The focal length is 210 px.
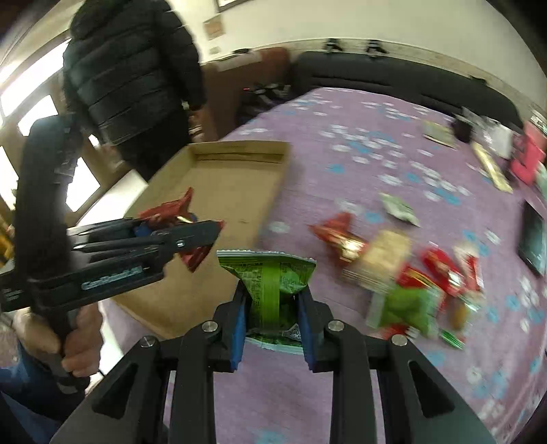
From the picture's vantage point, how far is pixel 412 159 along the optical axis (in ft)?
0.964

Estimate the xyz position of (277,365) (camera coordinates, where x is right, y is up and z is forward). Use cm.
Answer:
(0.4, -11.6, 15.4)

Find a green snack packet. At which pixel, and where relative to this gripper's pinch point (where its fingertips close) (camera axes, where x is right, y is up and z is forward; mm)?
[270, 273], offset (-2, 16, -29)

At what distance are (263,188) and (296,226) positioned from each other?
0.281 feet

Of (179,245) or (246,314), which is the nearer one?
(246,314)

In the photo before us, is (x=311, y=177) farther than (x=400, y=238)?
Yes

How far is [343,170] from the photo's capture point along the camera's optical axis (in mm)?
302

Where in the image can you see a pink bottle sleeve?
(528, 154)

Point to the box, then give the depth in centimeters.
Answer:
[232,184], 31.5 centimeters

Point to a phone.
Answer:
[533,236]

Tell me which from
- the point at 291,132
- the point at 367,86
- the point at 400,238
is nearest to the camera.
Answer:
the point at 400,238

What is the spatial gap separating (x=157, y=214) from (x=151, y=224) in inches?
0.48

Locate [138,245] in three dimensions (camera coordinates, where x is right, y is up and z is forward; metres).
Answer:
(-0.076, -0.008, 0.102)

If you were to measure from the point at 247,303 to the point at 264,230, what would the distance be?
15.9 cm

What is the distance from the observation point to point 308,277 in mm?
107

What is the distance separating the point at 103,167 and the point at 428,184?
323.3cm

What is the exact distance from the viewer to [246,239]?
24.5 cm

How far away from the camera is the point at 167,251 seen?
110 millimetres

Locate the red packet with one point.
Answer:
(168,213)

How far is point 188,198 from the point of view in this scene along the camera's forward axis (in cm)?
16.2

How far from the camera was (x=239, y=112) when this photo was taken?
1.310 m

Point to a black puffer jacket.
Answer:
[133,68]

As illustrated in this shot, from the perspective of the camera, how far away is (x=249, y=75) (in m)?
1.193
